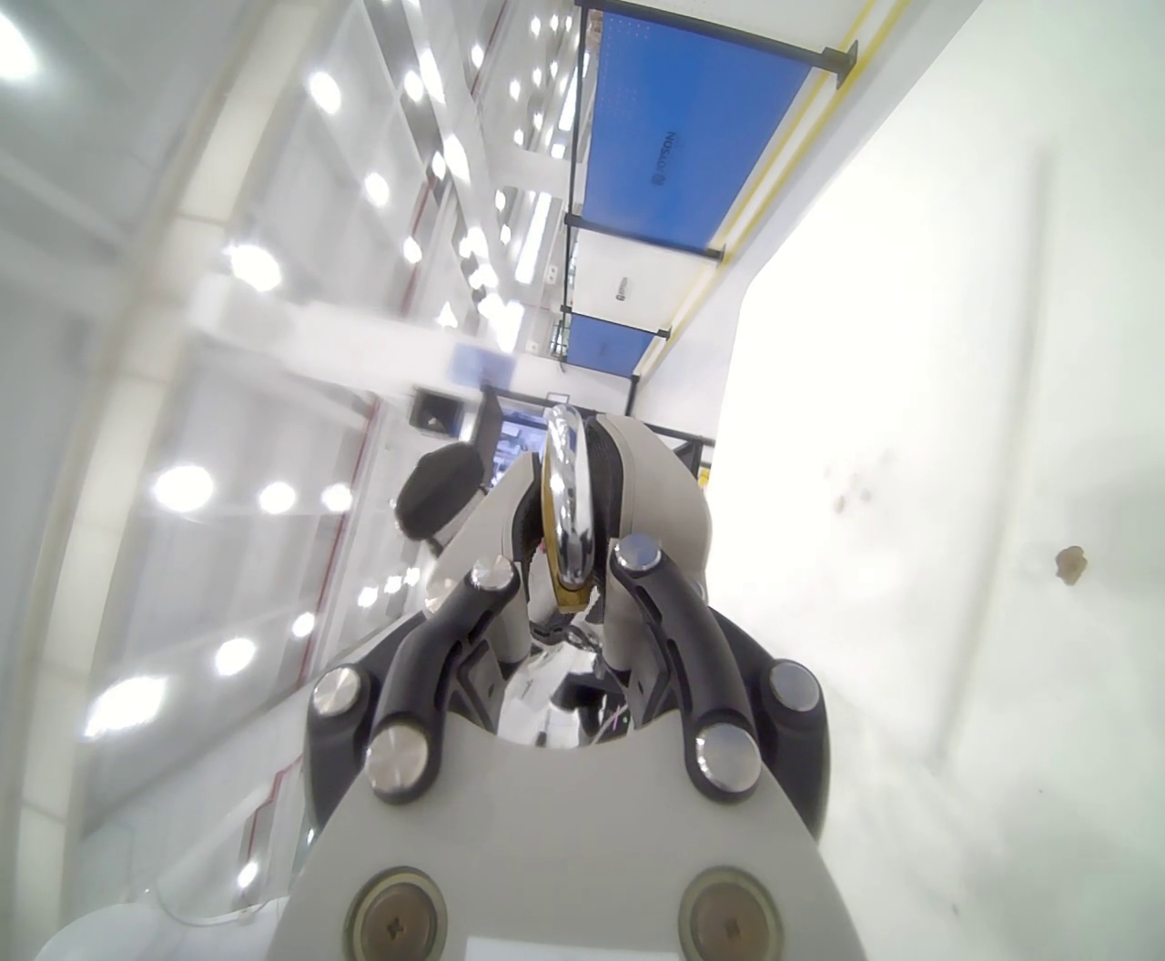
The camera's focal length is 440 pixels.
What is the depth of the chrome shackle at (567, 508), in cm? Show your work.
Real span ≈ 1.2 cm
Edges: (542, 510), (593, 507)
Span in the image = √((593 − 542)² + (510 − 507)²) = 51 px
Distance = focal length × real span ÷ span in the image = 440 × 1.2 ÷ 51 = 10.4 cm
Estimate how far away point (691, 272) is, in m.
3.39
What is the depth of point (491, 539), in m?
0.10
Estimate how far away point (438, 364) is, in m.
3.65
